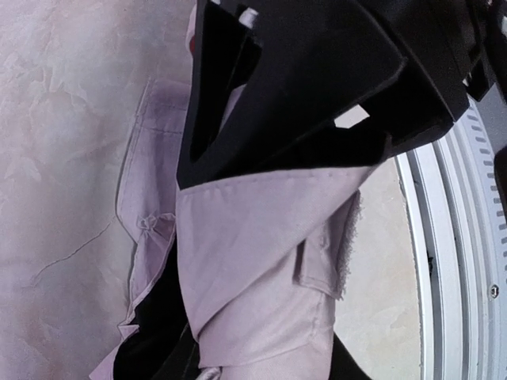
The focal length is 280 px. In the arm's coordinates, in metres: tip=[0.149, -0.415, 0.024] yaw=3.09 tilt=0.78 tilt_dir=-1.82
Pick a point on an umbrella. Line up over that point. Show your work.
Umbrella: at (261, 261)
Spot straight below the gripper: (257, 328)
Error right in the image ≈ -0.006 m
Error up in the image ≈ 0.024 m
Image right, in the arm's axes = (cos(yaw), sin(yaw)) = (cos(3.09), sin(3.09)) = (-0.999, 0.052)
Image up, in the arm's axes = (-sin(yaw), cos(yaw)) = (-0.052, -0.999)
Move = error right * image right + error up * image up = -0.006 * (-0.999, 0.052) + 0.024 * (-0.052, -0.999) = (0.005, -0.024) m
Target = tip + move = (0.149, -0.415) + (0.005, -0.024) = (0.154, -0.439) m
Length of the move = sqrt(0.005^2 + (-0.024)^2) = 0.025 m
Already lined up (within 0.02 m)? 0.025 >= 0.02, so no
